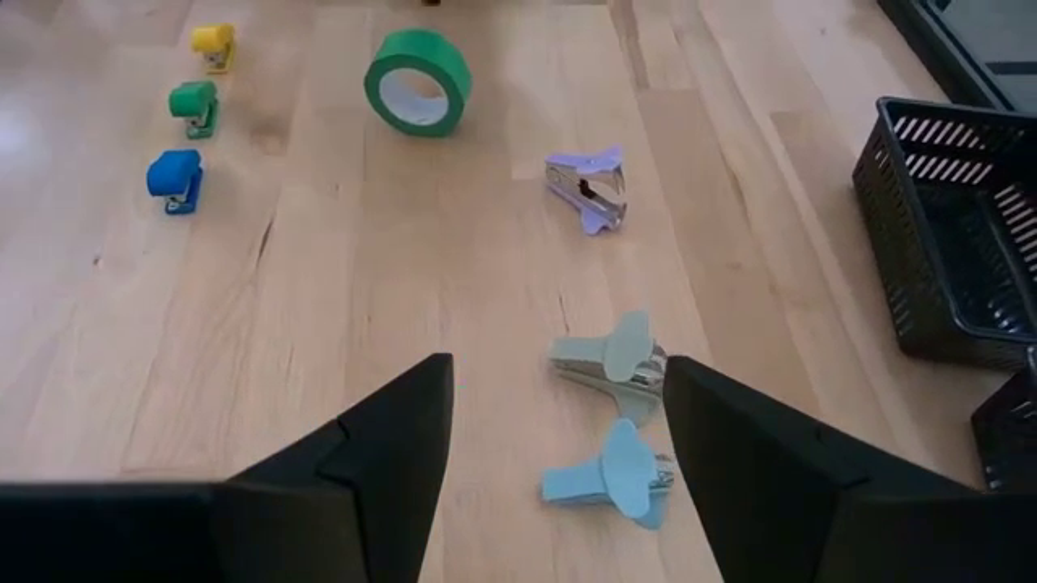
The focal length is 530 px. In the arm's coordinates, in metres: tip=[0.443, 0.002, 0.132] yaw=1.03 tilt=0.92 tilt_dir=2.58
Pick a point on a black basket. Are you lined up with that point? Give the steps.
Black basket: at (945, 185)
Spot straight below the gripper: (529, 507)
Gap right in the picture ≈ 0.271 m
Gap up in the picture ≈ 0.197 m
Picture right, in the arm's axes = (cos(yaw), sin(yaw)) = (cos(1.03), sin(1.03)) = (0.515, 0.857)
Picture up, in the arm's axes = (-sin(yaw), cos(yaw)) = (-0.857, 0.515)
Move = gap right × picture right + gap up × picture up = 0.271 × (0.515, 0.857) + 0.197 × (-0.857, 0.515) = (-0.029, 0.334) m
Goal = tip + move = (0.443, 0.002) + (-0.029, 0.334) = (0.414, 0.336) m
Distance to move = √((-0.029)² + 0.334²) = 0.335 m
Lined up (within 0.02 m)? 0.335 ≥ 0.02, so no
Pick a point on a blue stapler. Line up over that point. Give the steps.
Blue stapler: at (174, 170)
Spot straight below the gripper: (529, 507)
Gap right in the picture ≈ -0.199 m
Gap up in the picture ≈ 0.169 m
Picture right, in the arm's axes = (cos(yaw), sin(yaw)) = (cos(1.03), sin(1.03)) = (0.515, 0.857)
Picture up, in the arm's axes = (-sin(yaw), cos(yaw)) = (-0.857, 0.515)
Move = gap right × picture right + gap up × picture up = -0.199 × (0.515, 0.857) + 0.169 × (-0.857, 0.515) = (-0.247, -0.084) m
Goal = tip + move = (0.443, 0.002) + (-0.247, -0.084) = (0.196, -0.082) m
Distance to move = √((-0.247)² + (-0.084)²) = 0.261 m
Lined up before moving (within 0.02 m)? 0.261 ≥ 0.02, so no
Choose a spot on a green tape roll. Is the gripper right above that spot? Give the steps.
Green tape roll: at (415, 49)
Spot straight below the gripper: (529, 507)
Gap right in the picture ≈ -0.066 m
Gap up in the picture ≈ 0.232 m
Picture right, in the arm's axes = (cos(yaw), sin(yaw)) = (cos(1.03), sin(1.03)) = (0.515, 0.857)
Picture up, in the arm's axes = (-sin(yaw), cos(yaw)) = (-0.857, 0.515)
Move = gap right × picture right + gap up × picture up = -0.066 × (0.515, 0.857) + 0.232 × (-0.857, 0.515) = (-0.233, 0.063) m
Goal = tip + move = (0.443, 0.002) + (-0.233, 0.063) = (0.210, 0.065) m
Distance to move = √((-0.233)² + 0.063²) = 0.241 m
Lined up (within 0.02 m)? 0.241 ≥ 0.02, so no
